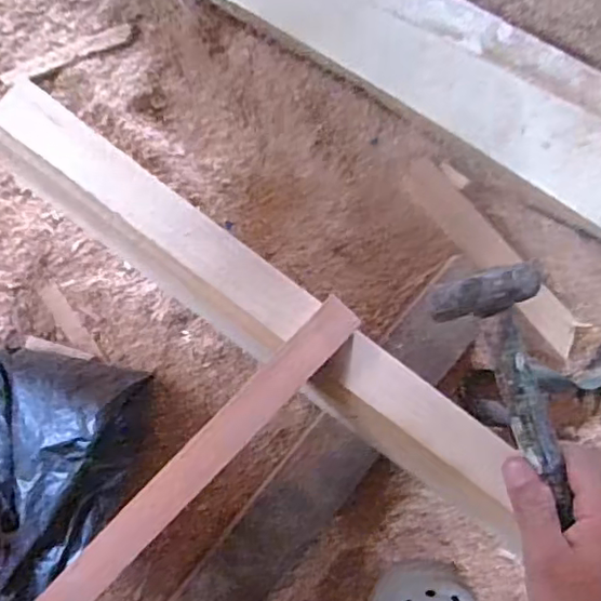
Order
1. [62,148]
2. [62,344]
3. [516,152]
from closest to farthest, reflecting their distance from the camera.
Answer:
[62,148], [62,344], [516,152]

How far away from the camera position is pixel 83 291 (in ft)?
2.107

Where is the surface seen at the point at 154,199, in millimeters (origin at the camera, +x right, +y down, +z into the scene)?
(-113, -69, 517)

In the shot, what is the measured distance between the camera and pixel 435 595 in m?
0.556

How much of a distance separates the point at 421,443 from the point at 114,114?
0.440 metres

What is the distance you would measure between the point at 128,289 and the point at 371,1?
34.8 cm

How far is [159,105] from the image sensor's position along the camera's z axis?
0.699 metres

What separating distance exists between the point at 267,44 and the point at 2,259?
13.15 inches

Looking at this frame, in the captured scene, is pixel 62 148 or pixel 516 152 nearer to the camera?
pixel 62 148

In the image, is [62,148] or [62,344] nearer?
[62,148]

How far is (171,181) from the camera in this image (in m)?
0.687

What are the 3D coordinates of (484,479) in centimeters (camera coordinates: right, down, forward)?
(13.9, 13.9, 48.2)

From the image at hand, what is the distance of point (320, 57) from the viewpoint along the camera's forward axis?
0.715m

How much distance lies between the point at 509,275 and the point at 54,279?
1.432 feet

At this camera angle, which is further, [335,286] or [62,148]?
[335,286]

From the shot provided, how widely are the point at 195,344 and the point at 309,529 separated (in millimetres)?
213

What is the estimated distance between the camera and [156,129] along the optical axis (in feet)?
2.276

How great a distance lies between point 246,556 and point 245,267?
0.260m

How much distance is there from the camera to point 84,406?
530 millimetres

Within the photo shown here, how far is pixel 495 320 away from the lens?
41.2cm

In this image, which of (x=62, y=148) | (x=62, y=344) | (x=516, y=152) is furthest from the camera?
(x=516, y=152)

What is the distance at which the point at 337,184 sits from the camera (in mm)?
715

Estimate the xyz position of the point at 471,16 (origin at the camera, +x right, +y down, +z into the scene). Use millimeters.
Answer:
(153, -244, 687)
